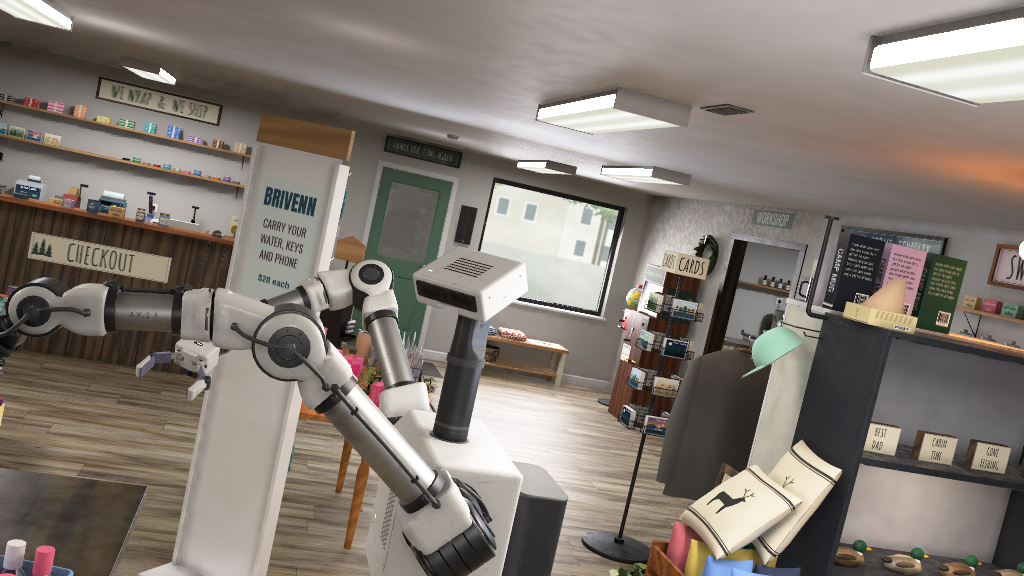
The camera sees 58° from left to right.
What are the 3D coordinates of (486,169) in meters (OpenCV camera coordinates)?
(-0.284, -1.318, 10.196)

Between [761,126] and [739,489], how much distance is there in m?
1.433

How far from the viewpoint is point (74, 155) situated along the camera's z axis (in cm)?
918.0

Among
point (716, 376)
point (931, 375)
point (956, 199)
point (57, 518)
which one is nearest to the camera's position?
point (57, 518)

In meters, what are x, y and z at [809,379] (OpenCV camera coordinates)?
(1.058, 0.325, 3.260)

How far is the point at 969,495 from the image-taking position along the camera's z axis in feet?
11.457

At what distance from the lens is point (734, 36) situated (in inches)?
88.10

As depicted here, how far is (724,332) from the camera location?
8745mm

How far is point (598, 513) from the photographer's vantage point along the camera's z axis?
607.2 cm

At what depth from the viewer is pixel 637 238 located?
422.56 inches

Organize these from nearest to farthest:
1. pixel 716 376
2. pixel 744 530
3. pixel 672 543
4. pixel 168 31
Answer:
pixel 744 530, pixel 672 543, pixel 716 376, pixel 168 31

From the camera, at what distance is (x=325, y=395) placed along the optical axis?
1.232 m

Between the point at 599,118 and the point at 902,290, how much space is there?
141.2 cm

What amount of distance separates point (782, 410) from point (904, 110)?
49.10 inches

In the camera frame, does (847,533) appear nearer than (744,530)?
No

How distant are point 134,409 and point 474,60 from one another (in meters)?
3.872

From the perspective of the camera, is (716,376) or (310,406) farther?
(716,376)

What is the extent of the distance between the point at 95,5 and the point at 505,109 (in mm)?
2103

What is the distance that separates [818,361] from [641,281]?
737.9cm

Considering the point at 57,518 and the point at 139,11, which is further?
the point at 139,11

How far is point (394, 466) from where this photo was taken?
50.08 inches

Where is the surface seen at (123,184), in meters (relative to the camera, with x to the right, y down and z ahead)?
(-3.951, -1.052, 9.325)

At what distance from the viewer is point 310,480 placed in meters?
5.476
